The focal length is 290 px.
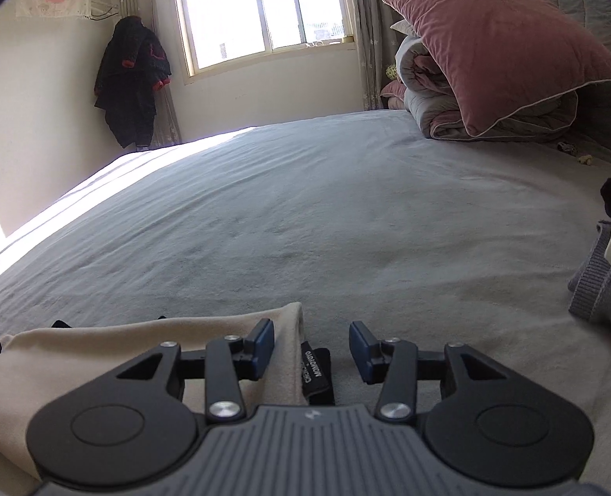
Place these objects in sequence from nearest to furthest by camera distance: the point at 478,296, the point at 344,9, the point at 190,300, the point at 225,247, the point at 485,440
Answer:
the point at 485,440, the point at 478,296, the point at 190,300, the point at 225,247, the point at 344,9

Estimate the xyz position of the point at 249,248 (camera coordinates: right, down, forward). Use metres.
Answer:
(-0.060, 0.000, 0.308)

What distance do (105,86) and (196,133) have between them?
0.945 m

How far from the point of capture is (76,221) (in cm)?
57.8

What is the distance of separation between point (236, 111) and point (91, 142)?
122.6 centimetres

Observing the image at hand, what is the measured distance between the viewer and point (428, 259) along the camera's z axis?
239 millimetres

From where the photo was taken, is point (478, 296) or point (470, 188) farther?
point (470, 188)

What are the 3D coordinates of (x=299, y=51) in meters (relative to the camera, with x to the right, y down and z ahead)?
(-0.057, -1.534, 1.898)

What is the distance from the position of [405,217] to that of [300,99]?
2.108 metres

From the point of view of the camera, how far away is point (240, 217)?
38.4 cm

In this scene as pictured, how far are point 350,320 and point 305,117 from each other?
7.287 ft

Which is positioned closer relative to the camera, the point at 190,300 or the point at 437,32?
the point at 190,300

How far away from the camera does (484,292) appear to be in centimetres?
19.1

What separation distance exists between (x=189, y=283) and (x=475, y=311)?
0.253m

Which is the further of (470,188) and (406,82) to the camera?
(406,82)

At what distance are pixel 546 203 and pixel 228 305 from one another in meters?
0.389

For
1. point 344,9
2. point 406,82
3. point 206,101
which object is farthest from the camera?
point 206,101

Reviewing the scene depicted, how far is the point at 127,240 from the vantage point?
39.3 centimetres

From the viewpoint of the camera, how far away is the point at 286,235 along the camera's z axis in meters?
0.317

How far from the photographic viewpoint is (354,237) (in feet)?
0.951

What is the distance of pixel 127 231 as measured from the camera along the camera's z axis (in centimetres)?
42.3

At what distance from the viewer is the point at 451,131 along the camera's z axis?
59.4cm

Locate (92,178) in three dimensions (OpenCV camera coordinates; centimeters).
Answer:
(-103.2, -34.3, 110.7)
